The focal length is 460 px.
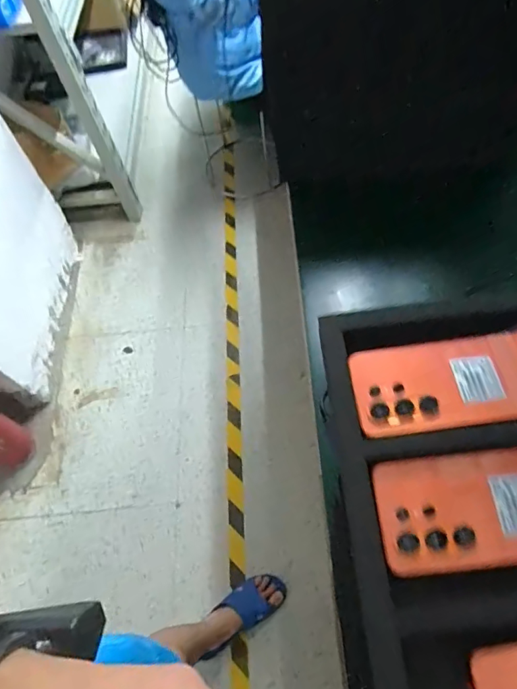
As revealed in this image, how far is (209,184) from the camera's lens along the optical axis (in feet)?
7.16

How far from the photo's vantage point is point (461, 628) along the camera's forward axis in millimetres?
296

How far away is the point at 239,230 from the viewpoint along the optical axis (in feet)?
6.10

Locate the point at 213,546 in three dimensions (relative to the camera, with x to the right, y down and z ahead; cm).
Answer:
(-12.6, 57.6, 133.0)

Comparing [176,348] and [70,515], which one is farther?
[176,348]

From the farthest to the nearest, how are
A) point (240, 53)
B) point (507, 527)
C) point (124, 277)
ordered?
1. point (124, 277)
2. point (240, 53)
3. point (507, 527)

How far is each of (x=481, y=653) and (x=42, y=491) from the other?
140.6cm

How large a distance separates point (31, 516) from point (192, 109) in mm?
1467

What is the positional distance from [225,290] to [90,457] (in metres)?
0.73

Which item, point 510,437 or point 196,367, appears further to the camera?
point 196,367

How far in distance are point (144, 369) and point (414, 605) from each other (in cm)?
139.1

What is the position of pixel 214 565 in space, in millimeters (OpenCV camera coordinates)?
(-120, 619, 1305)

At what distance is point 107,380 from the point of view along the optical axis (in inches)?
62.75

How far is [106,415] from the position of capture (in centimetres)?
153.9

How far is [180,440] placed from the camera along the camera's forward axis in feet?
4.88

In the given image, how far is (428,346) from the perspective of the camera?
397 mm

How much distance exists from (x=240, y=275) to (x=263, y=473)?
752mm

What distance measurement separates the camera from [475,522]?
326 millimetres

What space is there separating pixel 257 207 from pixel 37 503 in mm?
1339

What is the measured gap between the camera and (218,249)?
1842 mm

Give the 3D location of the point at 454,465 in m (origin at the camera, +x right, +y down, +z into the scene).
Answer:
(0.152, 0.094, 0.346)

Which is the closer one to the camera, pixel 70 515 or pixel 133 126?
pixel 70 515

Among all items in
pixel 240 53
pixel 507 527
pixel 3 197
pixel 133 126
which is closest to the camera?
pixel 507 527
